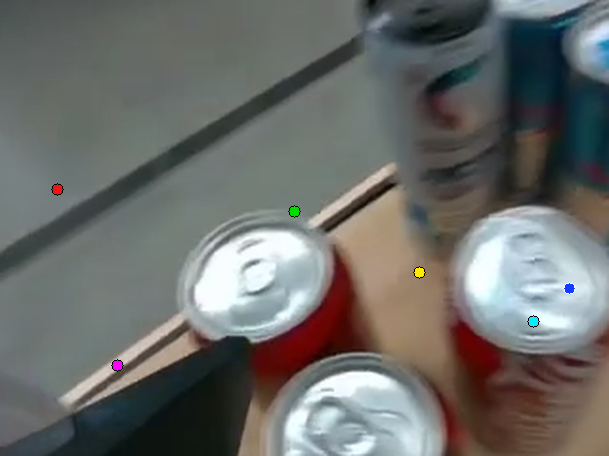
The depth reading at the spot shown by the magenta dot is 39.7 cm.
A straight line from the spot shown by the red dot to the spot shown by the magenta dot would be 147.2 cm long.
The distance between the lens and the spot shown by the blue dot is 18.9 cm.
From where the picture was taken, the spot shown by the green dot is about 152.0 cm away.
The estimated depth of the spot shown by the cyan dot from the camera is 18.6 cm.
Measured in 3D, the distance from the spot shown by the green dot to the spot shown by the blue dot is 133.7 cm.
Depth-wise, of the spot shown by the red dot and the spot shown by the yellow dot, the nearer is the spot shown by the yellow dot.
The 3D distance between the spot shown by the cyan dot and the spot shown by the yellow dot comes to 16.3 cm.
